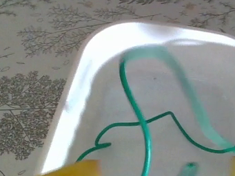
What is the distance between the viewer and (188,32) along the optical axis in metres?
0.236

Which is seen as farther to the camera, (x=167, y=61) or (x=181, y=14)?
(x=181, y=14)

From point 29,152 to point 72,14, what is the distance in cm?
17.2

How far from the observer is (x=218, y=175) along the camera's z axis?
224mm

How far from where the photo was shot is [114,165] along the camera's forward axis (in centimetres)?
23.3

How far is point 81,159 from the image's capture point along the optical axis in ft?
0.766

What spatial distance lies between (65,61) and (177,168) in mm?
159

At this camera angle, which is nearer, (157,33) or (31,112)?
(157,33)

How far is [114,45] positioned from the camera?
0.815ft

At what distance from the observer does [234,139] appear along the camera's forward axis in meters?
0.238

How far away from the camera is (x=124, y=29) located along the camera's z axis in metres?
0.237

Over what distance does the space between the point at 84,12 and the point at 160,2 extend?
100mm

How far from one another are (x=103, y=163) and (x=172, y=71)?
0.113 m

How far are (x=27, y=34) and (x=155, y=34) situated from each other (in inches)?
6.03

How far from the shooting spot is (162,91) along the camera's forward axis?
0.889ft

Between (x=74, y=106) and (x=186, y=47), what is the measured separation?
0.384 ft

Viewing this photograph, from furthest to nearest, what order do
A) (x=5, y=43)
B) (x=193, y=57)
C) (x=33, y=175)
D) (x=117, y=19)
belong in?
(x=117, y=19)
(x=5, y=43)
(x=193, y=57)
(x=33, y=175)

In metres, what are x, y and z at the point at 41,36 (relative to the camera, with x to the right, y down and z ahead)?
(-0.085, -0.058, 0.314)

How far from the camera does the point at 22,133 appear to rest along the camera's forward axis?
0.253m

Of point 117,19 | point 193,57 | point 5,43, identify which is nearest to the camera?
point 193,57

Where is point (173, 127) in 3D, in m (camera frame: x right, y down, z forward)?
(0.053, 0.037, 0.250)

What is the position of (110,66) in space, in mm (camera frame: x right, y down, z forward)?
(-7, -21, 266)

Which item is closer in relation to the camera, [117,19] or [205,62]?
[205,62]
